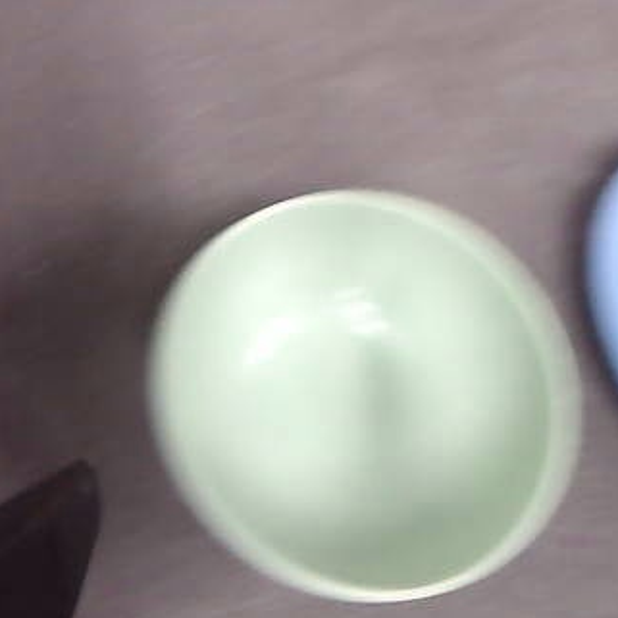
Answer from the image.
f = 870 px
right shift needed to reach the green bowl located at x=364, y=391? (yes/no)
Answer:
no
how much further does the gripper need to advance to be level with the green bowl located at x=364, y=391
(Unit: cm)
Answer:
19.6
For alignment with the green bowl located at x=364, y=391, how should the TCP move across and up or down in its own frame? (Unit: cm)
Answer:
left 2.5, down 9.1
